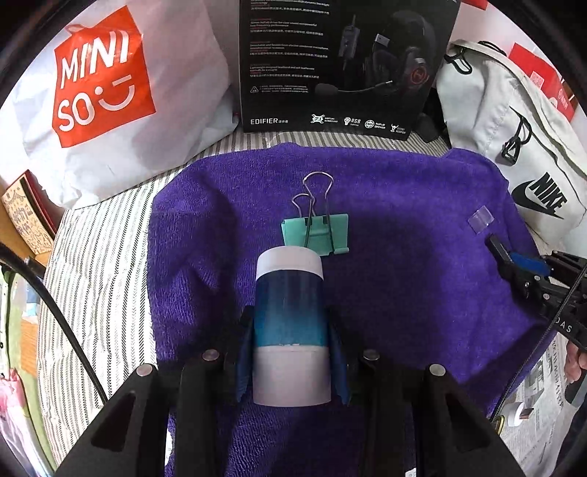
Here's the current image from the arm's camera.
The z-distance from the camera to the spot at 364,310 is 5 inches.
The distance between the lens and the spot at 182,317 is 4 inches.
In the comparison between the spot at 325,421 and the spot at 156,136, the closer to the camera is the spot at 325,421.
The picture puts the spot at 203,331 at a depth of 4 inches.
The depth at the spot at 339,284 is 5 inches.
Going straight from the spot at 325,421 to the spot at 364,310 covers 3 inches.
The estimated distance from the spot at 156,136 to the spot at 245,410 is 8 inches.
The picture puts the spot at 245,410 at a depth of 4 inches.
